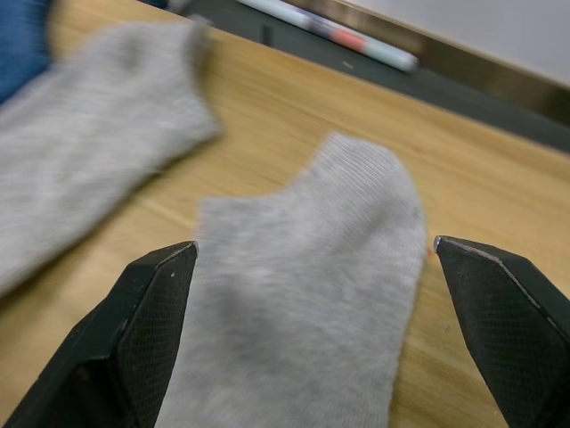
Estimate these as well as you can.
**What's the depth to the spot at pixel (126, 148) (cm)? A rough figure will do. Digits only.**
18

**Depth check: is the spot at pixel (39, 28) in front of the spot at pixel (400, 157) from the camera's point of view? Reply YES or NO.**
NO

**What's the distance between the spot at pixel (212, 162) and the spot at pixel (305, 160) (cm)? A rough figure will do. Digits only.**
5

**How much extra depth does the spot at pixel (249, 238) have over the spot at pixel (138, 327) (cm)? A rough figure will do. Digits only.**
10

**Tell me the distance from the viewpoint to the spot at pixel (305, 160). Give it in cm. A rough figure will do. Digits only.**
18

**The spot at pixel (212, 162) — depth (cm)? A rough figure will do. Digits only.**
18

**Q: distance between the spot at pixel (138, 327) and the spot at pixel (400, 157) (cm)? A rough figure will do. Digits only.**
15

